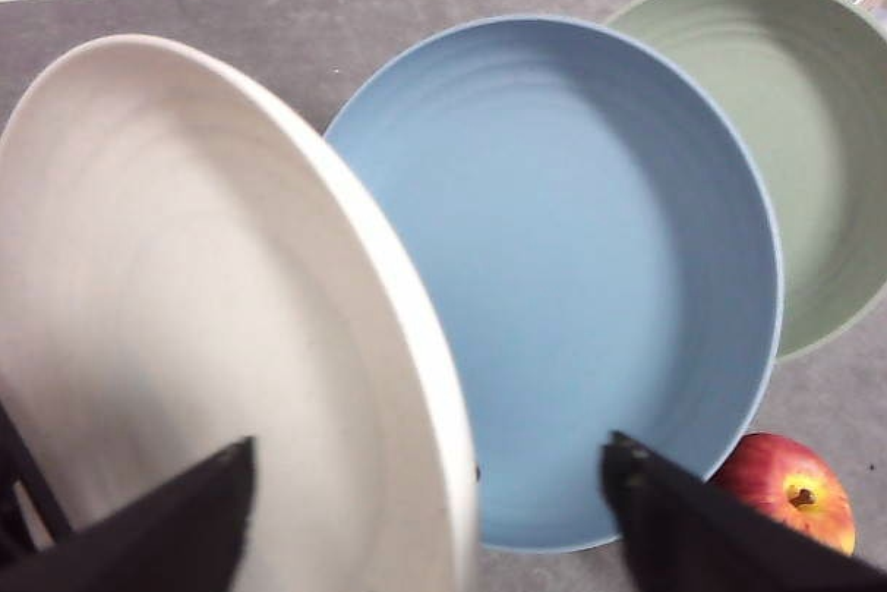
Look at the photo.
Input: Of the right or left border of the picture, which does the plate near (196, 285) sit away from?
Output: right
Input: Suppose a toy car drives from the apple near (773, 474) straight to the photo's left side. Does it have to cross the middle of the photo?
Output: yes
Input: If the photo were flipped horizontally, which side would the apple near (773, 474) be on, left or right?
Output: left
